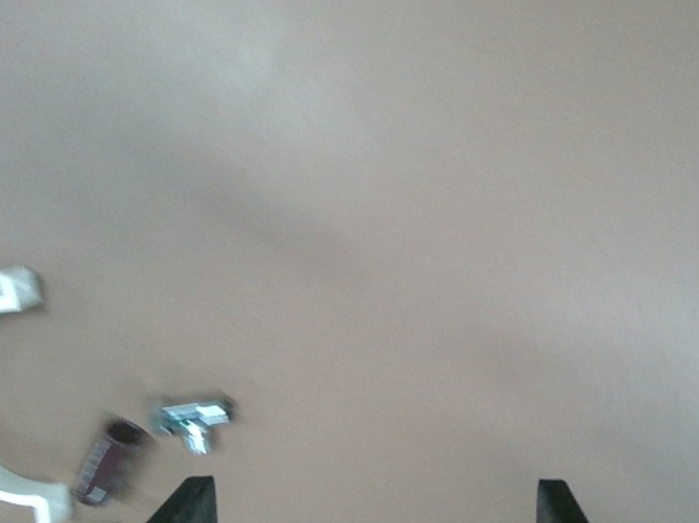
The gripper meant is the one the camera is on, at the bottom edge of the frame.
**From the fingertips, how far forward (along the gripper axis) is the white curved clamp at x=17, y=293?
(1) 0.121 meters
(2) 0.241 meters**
(2)

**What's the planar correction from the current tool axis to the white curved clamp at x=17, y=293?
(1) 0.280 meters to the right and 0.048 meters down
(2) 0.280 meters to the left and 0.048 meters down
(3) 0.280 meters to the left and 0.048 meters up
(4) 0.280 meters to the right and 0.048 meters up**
(3)

